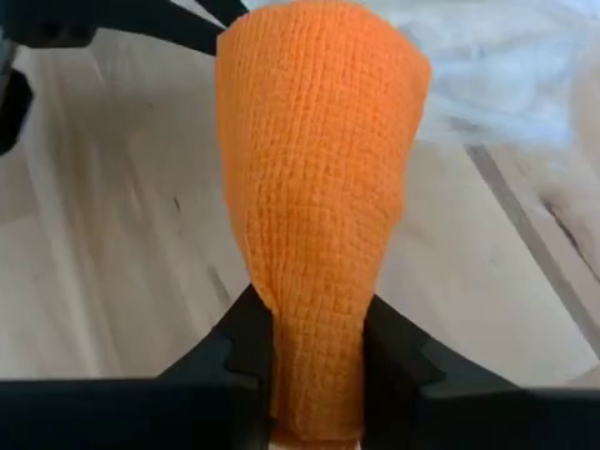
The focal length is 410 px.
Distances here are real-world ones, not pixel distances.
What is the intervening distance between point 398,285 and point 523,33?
0.445ft

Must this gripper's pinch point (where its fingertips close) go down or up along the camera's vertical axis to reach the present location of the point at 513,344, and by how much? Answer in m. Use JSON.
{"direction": "down", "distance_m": 0.025}

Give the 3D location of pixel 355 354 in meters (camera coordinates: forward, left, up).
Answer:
(0.081, -0.011, -0.026)

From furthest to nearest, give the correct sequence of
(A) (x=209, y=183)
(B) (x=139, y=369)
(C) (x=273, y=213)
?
(A) (x=209, y=183) → (B) (x=139, y=369) → (C) (x=273, y=213)

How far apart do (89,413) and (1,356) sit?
0.15 meters

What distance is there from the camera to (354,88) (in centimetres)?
8.7

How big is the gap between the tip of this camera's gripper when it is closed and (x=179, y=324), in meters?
0.07

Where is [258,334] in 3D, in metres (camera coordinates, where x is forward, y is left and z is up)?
(0.072, 0.008, -0.019)

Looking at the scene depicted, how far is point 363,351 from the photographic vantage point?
0.263ft

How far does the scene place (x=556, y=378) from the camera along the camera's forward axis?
0.15m

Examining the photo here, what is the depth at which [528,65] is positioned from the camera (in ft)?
0.62

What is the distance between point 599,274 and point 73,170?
8.64 inches

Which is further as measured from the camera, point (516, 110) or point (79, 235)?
point (516, 110)

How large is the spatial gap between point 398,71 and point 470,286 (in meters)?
0.10

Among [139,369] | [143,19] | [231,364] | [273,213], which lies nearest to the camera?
[231,364]

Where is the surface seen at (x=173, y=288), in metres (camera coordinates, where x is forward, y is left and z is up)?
(0.157, 0.050, -0.025)

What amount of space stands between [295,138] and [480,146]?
12.4 cm

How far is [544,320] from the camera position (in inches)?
6.23

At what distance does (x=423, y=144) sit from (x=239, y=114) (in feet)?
0.36

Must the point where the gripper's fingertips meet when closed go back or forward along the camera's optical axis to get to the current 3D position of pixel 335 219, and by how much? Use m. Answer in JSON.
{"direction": "back", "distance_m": 0.029}

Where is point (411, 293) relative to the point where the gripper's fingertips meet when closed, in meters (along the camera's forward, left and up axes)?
(0.050, -0.040, -0.007)

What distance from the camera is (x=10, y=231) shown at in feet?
0.53

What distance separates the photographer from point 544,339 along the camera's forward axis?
15.6cm

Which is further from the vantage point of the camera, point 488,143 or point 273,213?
point 488,143

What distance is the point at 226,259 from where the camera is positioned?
161 mm

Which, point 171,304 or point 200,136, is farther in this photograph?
point 200,136

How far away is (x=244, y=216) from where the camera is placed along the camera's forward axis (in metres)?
0.09
